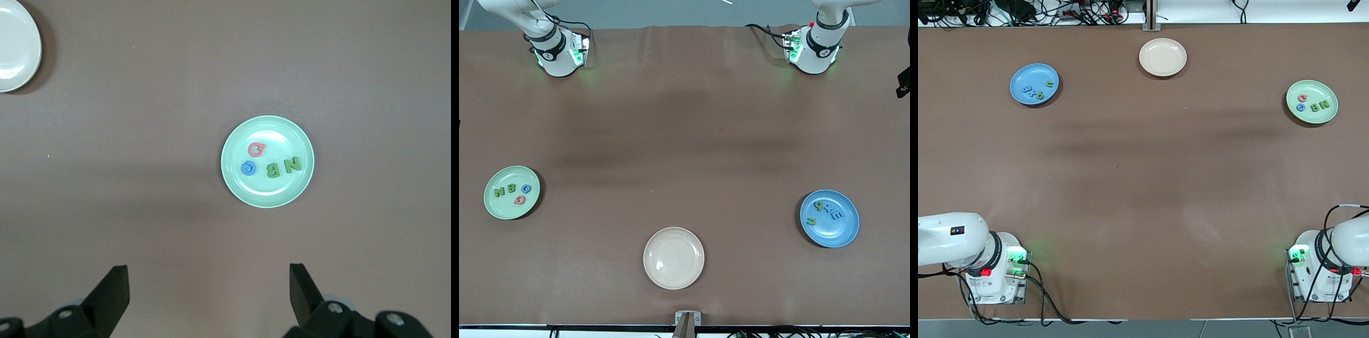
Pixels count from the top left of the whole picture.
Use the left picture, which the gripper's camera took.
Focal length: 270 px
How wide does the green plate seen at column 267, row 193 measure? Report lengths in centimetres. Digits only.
20.0
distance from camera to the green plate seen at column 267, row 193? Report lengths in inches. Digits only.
23.9
